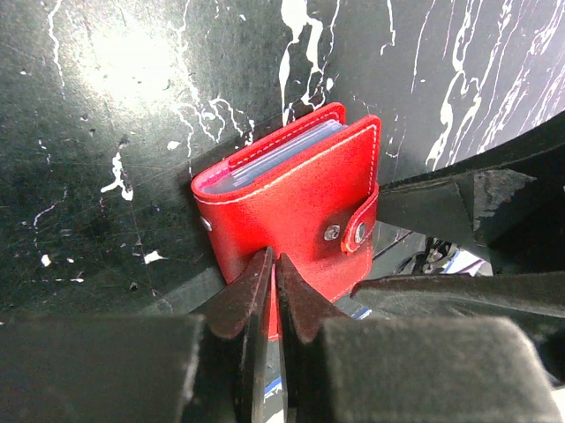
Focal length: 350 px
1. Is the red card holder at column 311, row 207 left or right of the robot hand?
Right
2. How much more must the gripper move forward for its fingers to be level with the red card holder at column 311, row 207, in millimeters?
~10 millimeters
